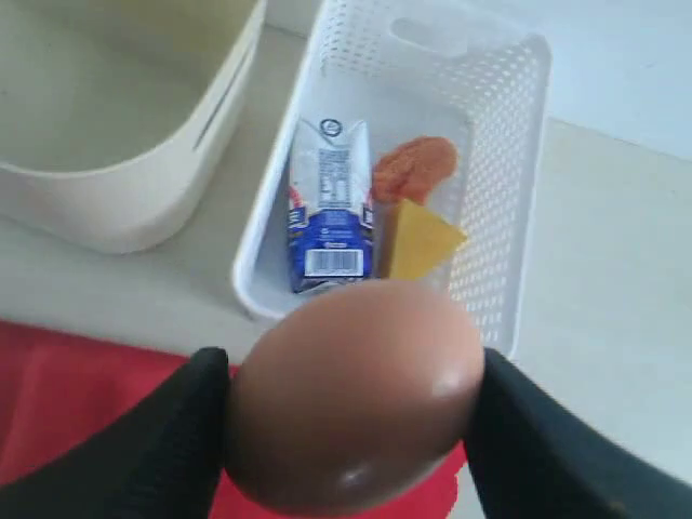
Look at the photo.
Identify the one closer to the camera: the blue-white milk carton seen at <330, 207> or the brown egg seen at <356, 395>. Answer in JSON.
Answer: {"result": "brown egg"}
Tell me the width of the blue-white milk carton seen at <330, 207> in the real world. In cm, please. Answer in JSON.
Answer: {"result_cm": 5.0}
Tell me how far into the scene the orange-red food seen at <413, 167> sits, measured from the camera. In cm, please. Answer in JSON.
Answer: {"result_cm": 35.6}
